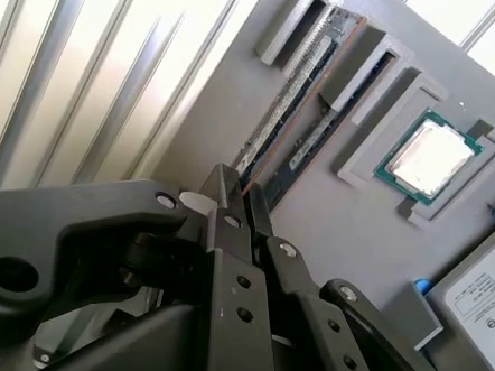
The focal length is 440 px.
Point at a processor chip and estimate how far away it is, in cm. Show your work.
Pixel: (432, 152)
Endpoints: (401, 190), (454, 129)
Apparent span = √((454 − 401)² + (190 − 129)²) = 81 px
Physical span ≈ 3.6 cm
Depth = focal length × physical span / apparent span = 440 × 3.6 / 81 = 19.6 cm
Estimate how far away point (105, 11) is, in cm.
19.0
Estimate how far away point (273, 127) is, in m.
0.149
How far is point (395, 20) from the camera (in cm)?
18.9
